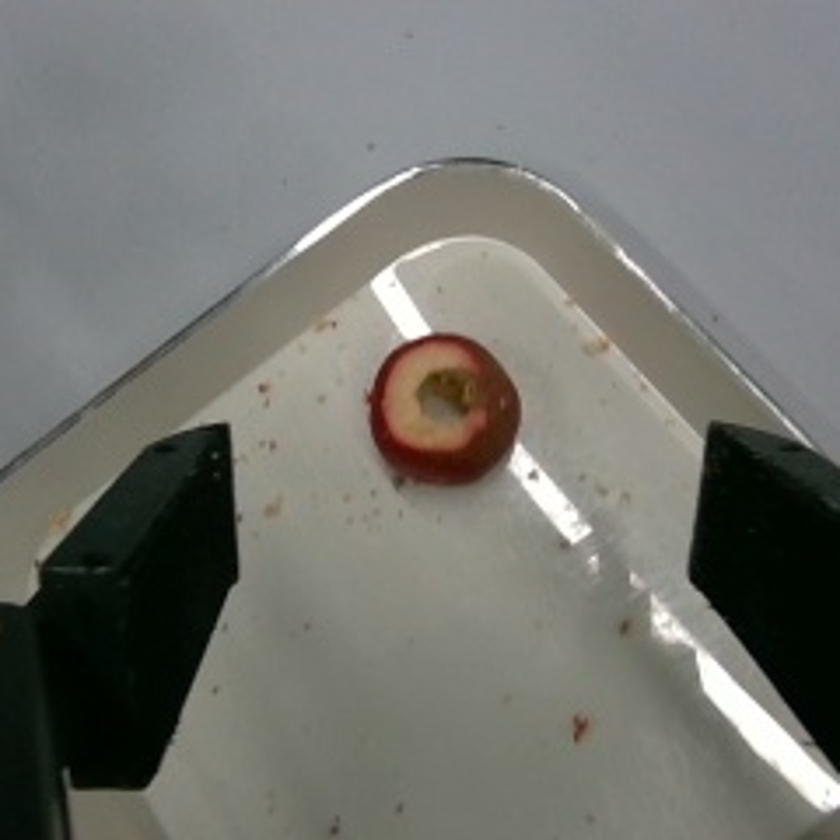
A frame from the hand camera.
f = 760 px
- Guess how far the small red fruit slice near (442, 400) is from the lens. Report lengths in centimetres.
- 14.2 cm
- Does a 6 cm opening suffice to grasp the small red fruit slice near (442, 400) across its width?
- yes
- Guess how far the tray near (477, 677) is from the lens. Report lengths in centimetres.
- 14.4 cm
